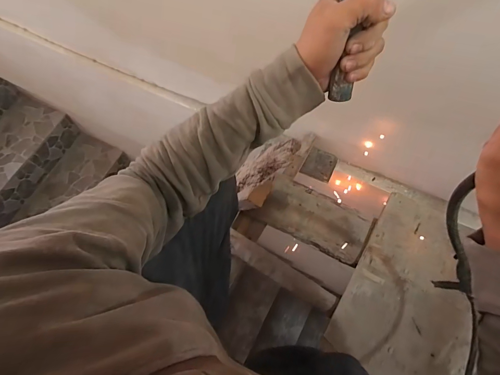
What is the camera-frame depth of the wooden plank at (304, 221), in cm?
78.1
